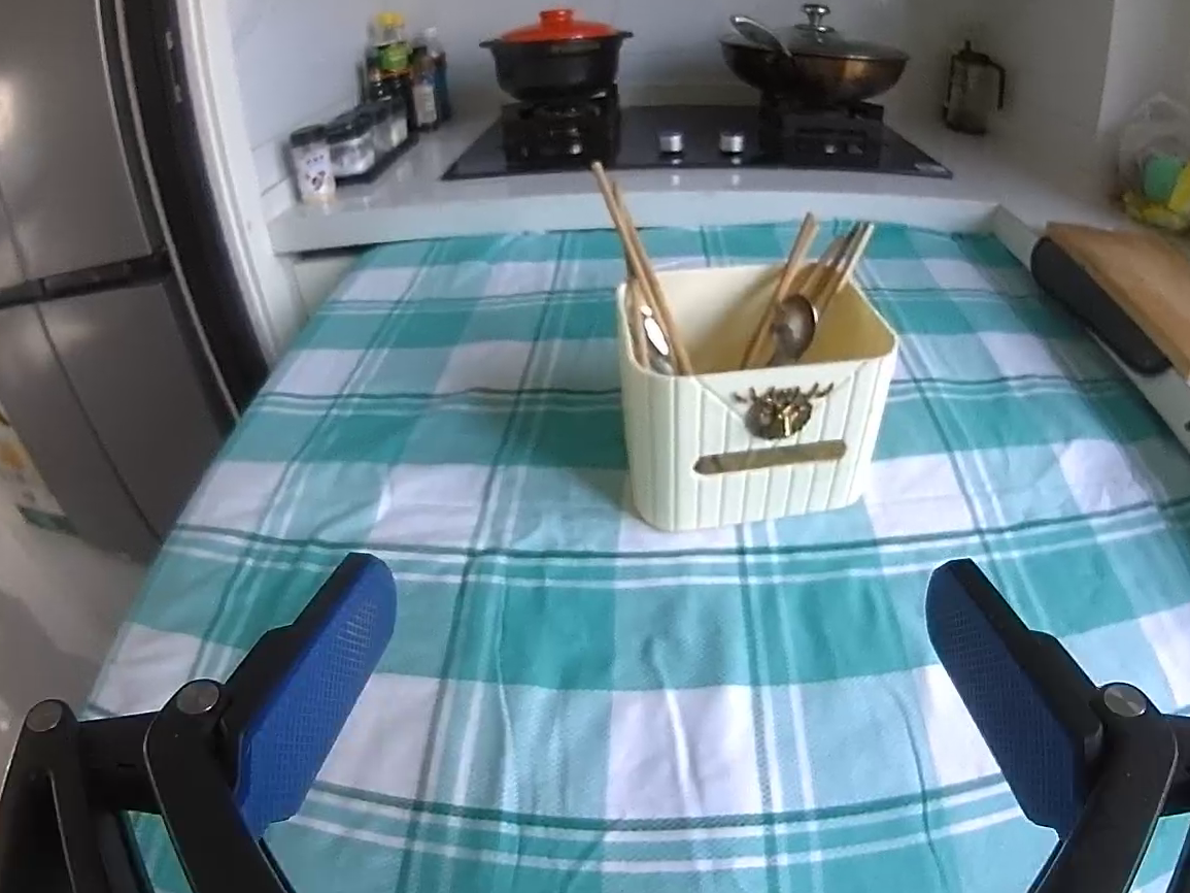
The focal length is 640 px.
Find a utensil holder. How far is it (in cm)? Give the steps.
Position in the image: (727, 444)
Endpoints: (623, 403), (887, 389)
Span in pixels = sqrt((887 - 623)**2 + (403 - 389)**2) = 264 px
Real span ~ 15.7 cm
Distance from the camera = focal length * real span / span in pixels = 640 * 15.7 / 264 = 38.1 cm
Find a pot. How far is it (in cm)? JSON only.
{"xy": [562, 54], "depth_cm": 86.6}
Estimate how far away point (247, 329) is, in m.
0.781
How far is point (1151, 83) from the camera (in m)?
0.706
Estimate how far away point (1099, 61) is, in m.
0.724
